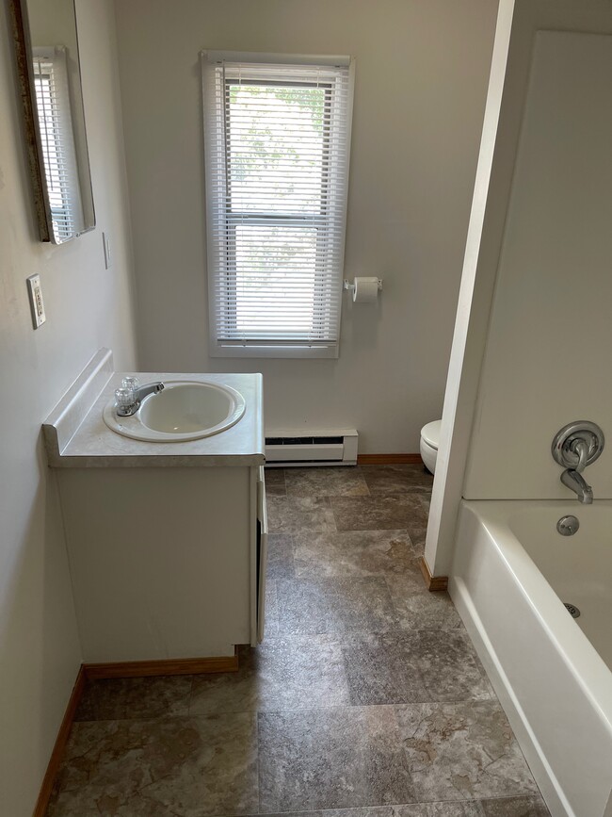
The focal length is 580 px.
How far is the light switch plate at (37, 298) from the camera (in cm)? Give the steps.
Opposite edges: (32, 275), (40, 327)
Real size ≈ 13.7 cm
Size in the image = √((40 − 32)² + (327 − 275)²) = 53 px
Depth = focal length × real size / size in the image = 580 × 13.7 / 53 = 149.9 cm
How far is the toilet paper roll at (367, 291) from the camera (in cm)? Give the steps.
Opposite edges: (353, 288), (381, 288)
Real size ≈ 14.4 cm
Size in the image = 381 − 353 = 28 px
Depth = focal length × real size / size in the image = 580 × 14.4 / 28 = 298.3 cm
